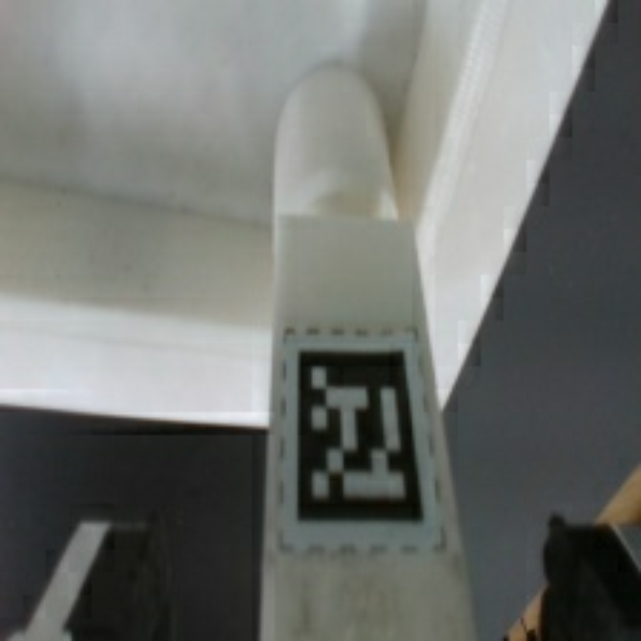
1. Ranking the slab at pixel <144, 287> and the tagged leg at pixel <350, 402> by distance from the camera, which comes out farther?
the slab
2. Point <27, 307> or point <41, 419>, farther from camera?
point <41, 419>
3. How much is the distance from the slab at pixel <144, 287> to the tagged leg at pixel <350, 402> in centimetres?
7.2 centimeters
